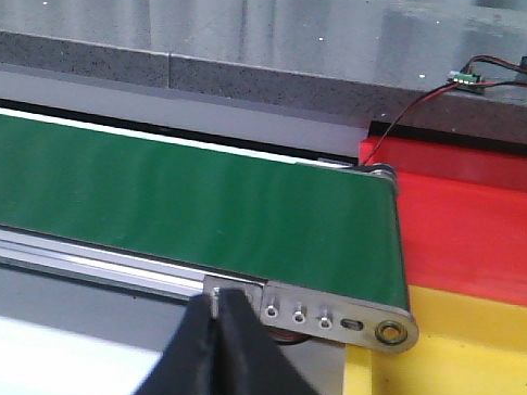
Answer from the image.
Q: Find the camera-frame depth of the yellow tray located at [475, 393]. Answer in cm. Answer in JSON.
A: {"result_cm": 32.1}
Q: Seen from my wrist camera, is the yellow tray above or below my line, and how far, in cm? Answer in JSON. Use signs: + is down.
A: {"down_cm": 15.6}
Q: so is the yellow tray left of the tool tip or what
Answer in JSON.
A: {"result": false}
